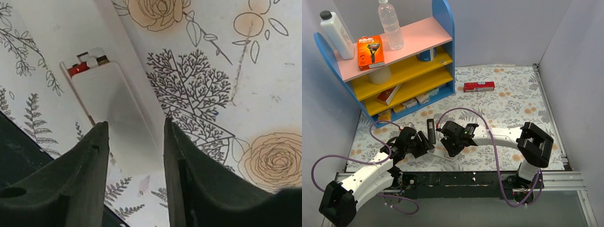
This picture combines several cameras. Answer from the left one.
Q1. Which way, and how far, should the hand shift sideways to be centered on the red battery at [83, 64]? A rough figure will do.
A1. left 2 cm

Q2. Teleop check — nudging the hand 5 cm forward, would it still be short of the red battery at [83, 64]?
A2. no

